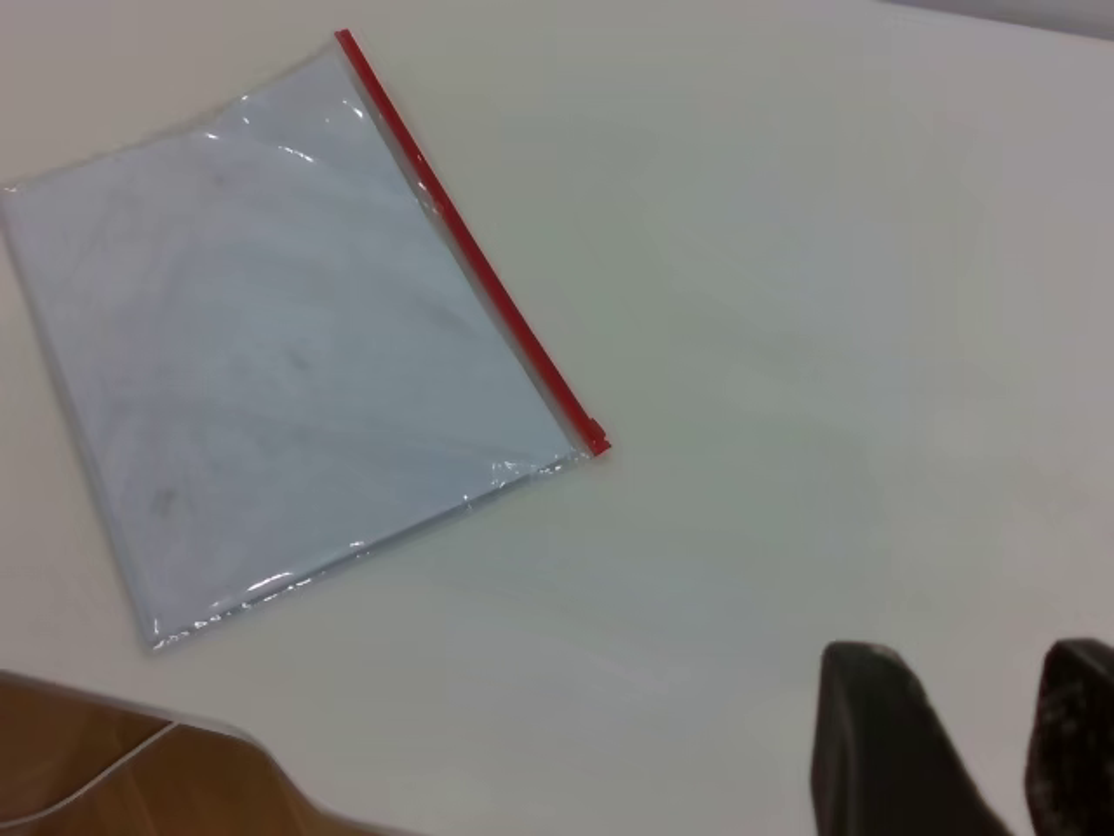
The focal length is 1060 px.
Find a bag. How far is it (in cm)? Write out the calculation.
Pixel: (279, 349)
Endpoints: (69, 421), (474, 240)
Apparent span = √((474 − 69)² + (421 − 240)²) = 444 px
Actual span ≈ 23.2 cm
Depth = focal length × actual span / apparent span = 1060 × 23.2 / 444 = 55.4 cm
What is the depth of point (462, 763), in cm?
45.6
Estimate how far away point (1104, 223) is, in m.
0.611
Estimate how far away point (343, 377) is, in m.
0.554
